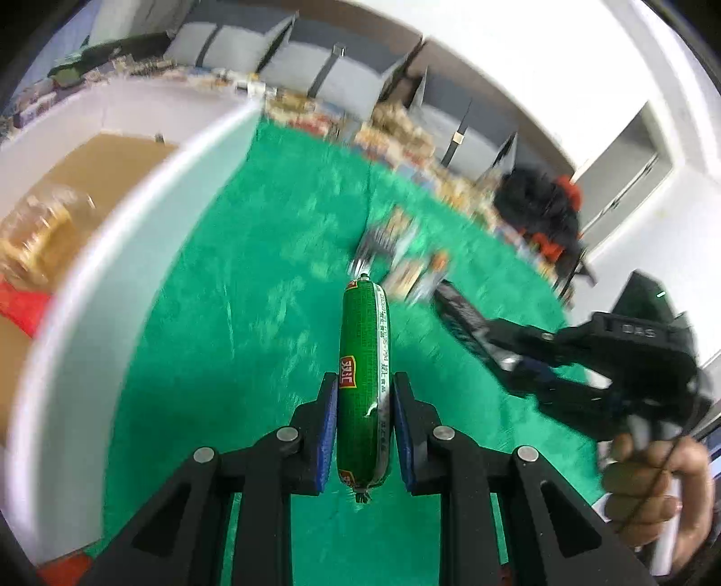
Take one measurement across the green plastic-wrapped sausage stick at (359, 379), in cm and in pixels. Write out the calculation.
Actual span ≈ 2.1 cm
Opposite edges: (338, 379), (390, 380)
Span in the image = √((390 − 338)² + (380 − 379)²) = 52 px
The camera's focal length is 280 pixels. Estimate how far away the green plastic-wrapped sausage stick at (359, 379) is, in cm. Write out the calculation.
Depth = focal length × actual span / span in the image = 280 × 2.1 / 52 = 11.3 cm
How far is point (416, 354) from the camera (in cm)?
31.4
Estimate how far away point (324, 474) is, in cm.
6.8
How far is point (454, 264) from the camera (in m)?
0.481
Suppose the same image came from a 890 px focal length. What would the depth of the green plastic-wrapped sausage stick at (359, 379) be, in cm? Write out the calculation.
Depth = focal length × actual span / span in the image = 890 × 2.1 / 52 = 35.9 cm
